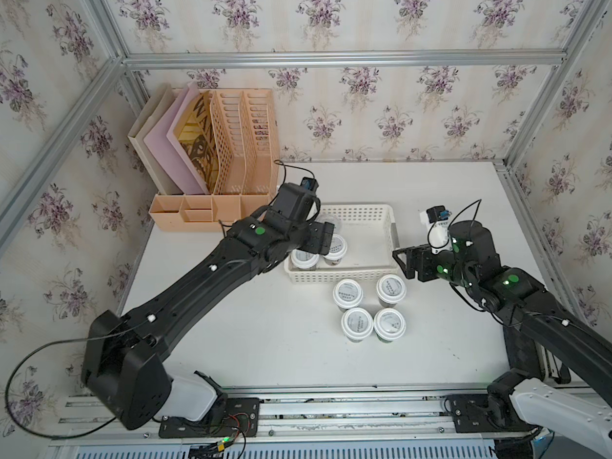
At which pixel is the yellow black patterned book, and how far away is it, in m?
(204, 159), 1.033 m
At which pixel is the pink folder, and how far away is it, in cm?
(175, 162), 93.5 cm
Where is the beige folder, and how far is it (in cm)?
(161, 177), 96.3 cm
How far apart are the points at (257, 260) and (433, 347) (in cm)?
53.7
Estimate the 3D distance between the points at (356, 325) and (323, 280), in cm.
15.3
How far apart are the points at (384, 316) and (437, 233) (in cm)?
24.3
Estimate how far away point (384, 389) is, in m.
0.808
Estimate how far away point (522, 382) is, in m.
0.655
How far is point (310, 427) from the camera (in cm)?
73.7
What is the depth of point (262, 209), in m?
0.621
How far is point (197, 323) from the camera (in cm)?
47.9
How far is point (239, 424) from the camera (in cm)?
73.5
